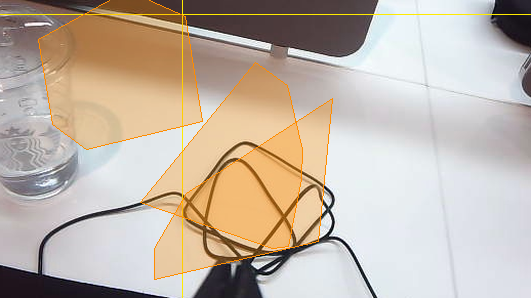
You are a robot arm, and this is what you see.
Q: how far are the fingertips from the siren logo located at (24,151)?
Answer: roughly 325 millimeters
